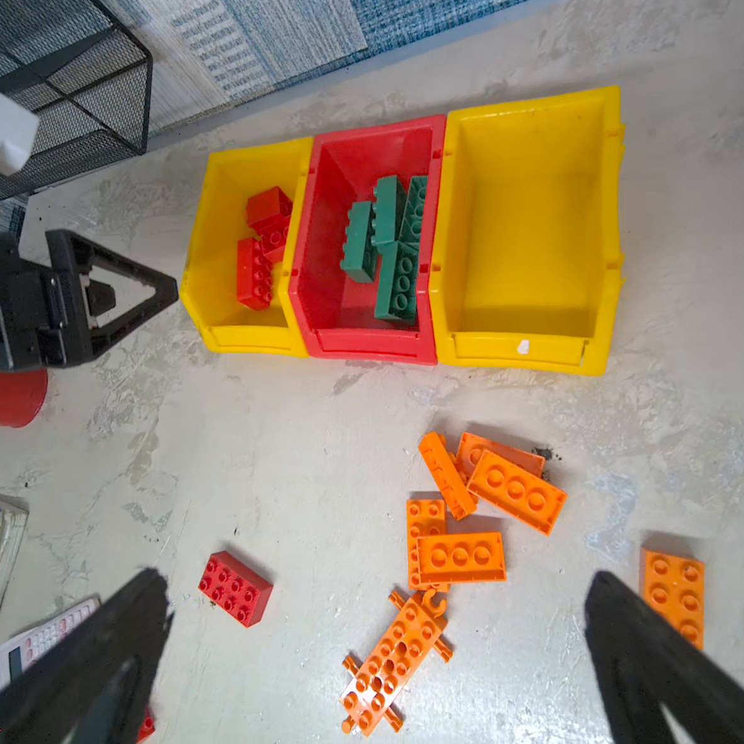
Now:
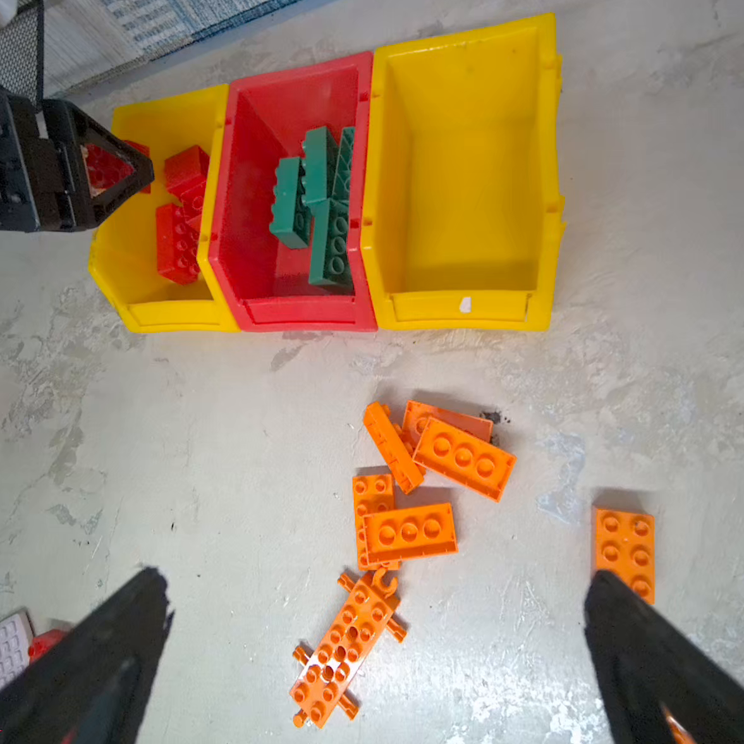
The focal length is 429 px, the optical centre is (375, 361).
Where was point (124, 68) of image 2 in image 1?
[211, 112]
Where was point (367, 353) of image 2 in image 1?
[424, 384]
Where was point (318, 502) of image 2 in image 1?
[373, 520]
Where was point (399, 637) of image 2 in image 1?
[445, 657]
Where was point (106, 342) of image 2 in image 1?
[184, 357]
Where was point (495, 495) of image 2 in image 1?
[545, 529]
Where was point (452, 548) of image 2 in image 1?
[500, 576]
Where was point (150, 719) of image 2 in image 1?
[206, 710]
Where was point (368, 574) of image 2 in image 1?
[419, 594]
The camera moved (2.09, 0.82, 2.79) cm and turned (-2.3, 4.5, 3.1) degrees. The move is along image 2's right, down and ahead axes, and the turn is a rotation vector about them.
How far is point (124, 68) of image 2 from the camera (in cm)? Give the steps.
Same point in image 1: (211, 112)
Lens distortion: small, but non-square pixels can throw off triangulation
Estimated depth ≈ 51.4 cm
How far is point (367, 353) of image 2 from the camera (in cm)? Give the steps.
Same point in image 1: (424, 384)
Lens distortion: small
Corrected for the turn = (424, 384) rotated by (2.3, -4.5, -3.1) degrees = (391, 365)
Parallax in x = 391 − 367 = 24 px
Pixels from centre = 391 − 375 = 16 px
Depth = (focal length × move right − pixels from centre × move ahead) / parallax = (429 × 2.09 − 16 × 2.79) / 24 = (896.61 − 44.64) / 24 = 851.97 / 24 = 35.5 cm
